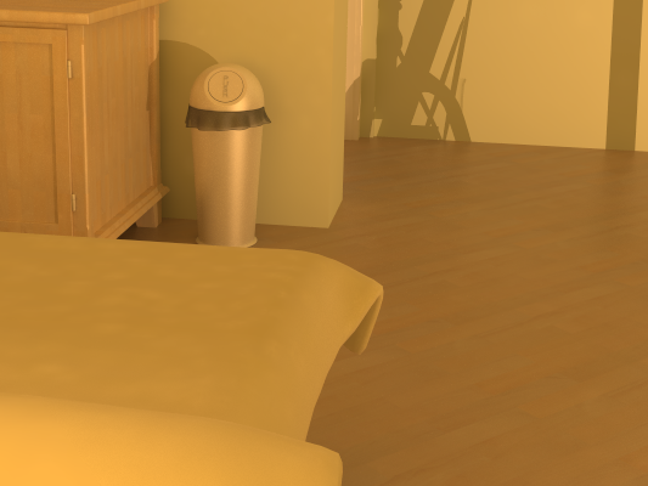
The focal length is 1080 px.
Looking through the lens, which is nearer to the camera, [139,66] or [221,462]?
[221,462]

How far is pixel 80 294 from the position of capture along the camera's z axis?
5.30 ft

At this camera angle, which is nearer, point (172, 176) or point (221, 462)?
point (221, 462)

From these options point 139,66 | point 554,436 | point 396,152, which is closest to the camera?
point 554,436

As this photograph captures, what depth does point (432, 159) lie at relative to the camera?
4.32 metres

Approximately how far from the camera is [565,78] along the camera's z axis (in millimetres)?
4519

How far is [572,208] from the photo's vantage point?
368 centimetres

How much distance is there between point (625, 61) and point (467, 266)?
1.83 meters

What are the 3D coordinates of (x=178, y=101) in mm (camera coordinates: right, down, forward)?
(-453, -441, 3347)

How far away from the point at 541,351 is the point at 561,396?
0.77 ft

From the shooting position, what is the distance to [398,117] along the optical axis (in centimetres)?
468

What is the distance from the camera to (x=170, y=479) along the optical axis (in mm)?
1053

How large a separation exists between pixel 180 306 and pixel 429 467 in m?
0.66

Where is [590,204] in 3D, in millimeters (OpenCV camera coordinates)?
(929, -133, 3732)

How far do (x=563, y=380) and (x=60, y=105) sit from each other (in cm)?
137

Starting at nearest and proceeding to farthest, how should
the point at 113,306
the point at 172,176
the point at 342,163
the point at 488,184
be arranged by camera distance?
the point at 113,306, the point at 172,176, the point at 342,163, the point at 488,184

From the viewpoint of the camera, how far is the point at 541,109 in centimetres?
458

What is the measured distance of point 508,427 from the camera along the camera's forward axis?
216 cm

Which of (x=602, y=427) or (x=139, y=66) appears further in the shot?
(x=139, y=66)

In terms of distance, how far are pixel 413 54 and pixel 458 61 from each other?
0.20m

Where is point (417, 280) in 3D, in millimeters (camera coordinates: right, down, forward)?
(257, 100, 2960)

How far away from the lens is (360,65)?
4.54 meters

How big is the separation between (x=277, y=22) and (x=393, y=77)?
147cm
